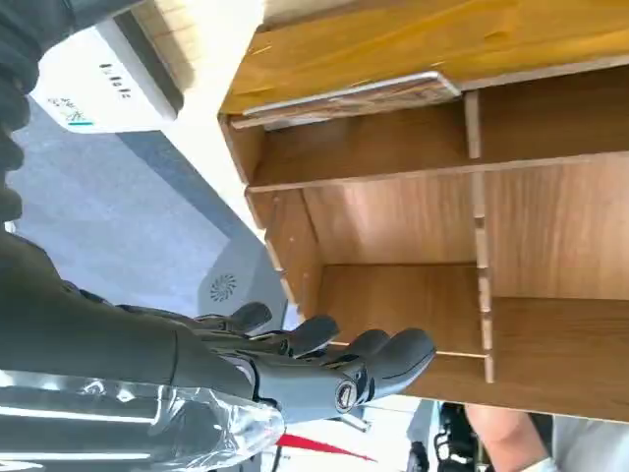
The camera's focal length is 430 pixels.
Which object lies further away from the lens, point <207, 75> or point <158, 197>? Point <158, 197>
What distance is there between point <170, 290> and point <614, 376>, in inches? Approximately 127.6 in
Find the distance between point <170, 290> and the camera. Measure in inches. Approximately 125.2 in
Which object has the greater depth, point <332, 288> or point <309, 40>? Point <332, 288>
What is the depth value of point <501, 75>, in inches? Approximately 5.2 in
Need depth of point <614, 376> from the camera. Measure in inches. Approximately 7.9 in
Roughly how far is point <501, 75> from point <207, 75> in the actual scene, in inches? Approximately 6.8 in
